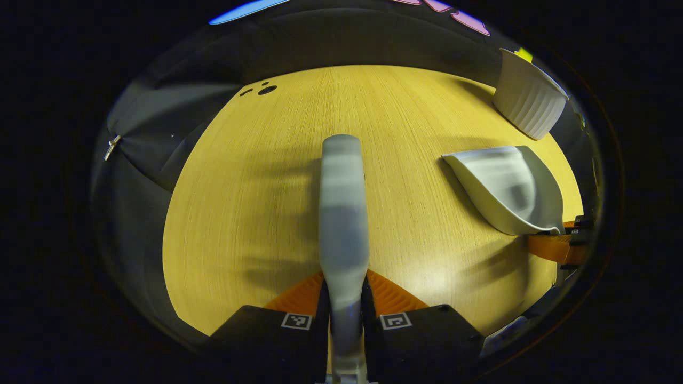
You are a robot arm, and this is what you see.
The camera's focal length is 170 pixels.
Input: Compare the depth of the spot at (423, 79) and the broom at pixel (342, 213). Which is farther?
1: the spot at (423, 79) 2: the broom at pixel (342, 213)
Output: 1
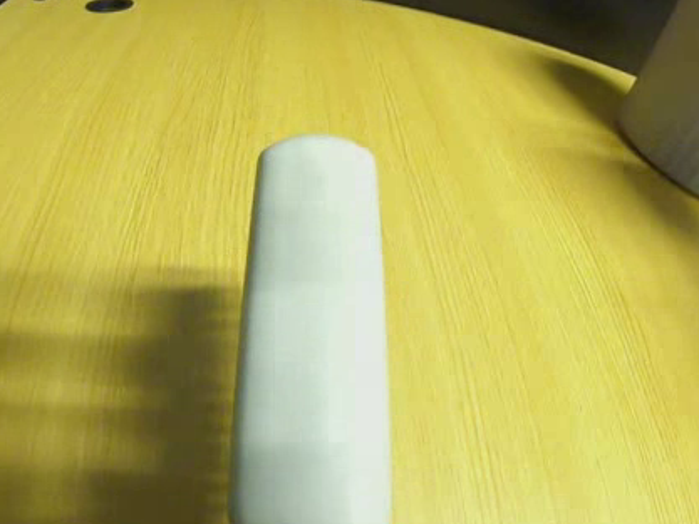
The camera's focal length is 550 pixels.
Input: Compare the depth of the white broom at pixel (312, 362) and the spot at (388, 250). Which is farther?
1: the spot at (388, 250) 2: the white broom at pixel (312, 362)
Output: 1
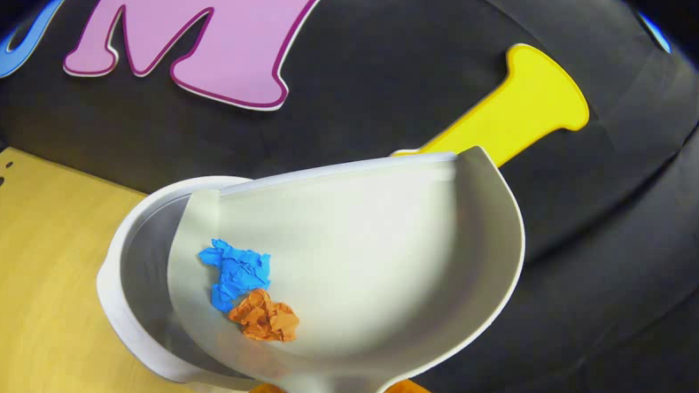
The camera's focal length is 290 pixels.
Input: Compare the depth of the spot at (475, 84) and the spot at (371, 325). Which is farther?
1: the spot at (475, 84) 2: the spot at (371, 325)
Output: 1
